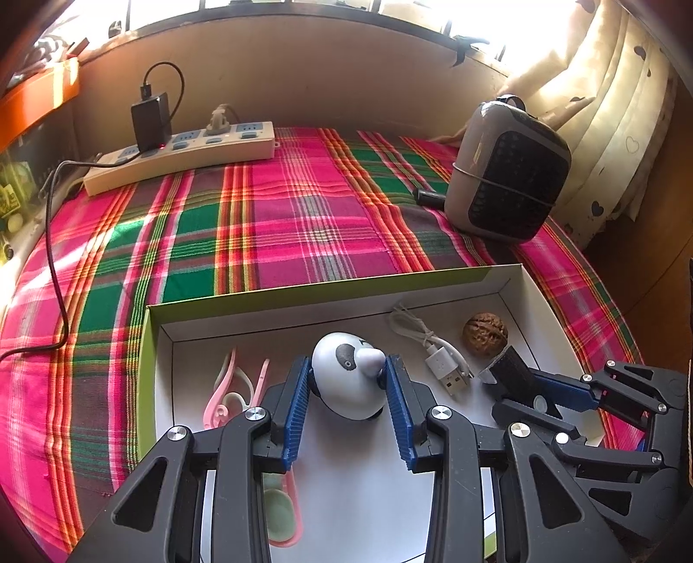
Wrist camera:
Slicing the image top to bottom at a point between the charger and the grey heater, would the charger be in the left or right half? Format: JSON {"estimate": "left"}
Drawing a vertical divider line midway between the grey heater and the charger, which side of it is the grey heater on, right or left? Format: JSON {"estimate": "right"}
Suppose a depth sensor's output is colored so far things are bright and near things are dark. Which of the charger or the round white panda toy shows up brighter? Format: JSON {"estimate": "the charger"}
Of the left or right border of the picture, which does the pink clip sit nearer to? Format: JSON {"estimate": "left"}
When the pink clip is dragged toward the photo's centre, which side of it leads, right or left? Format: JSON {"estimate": "right"}
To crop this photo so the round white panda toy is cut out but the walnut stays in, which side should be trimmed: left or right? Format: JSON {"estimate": "left"}
